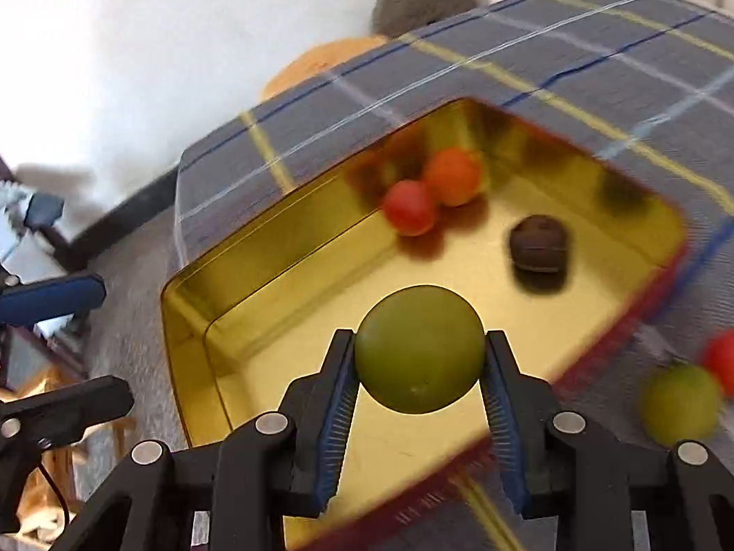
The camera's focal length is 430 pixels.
Determine whether the orange fruit at pixel (454, 172) is narrower than 8 centimeters. Reply YES or NO.
YES
If you measured straight from the orange fruit at pixel (454, 172) to the red fruit at pixel (733, 355) with a ruler, what would you get? Give it in centimetres.
18.1 centimeters
The orange fruit at pixel (454, 172) and the red fruit at pixel (733, 355): which is further from the camera?
The orange fruit
what depth is the gold tin tray at
Give it in centimetres.
25.2 centimeters
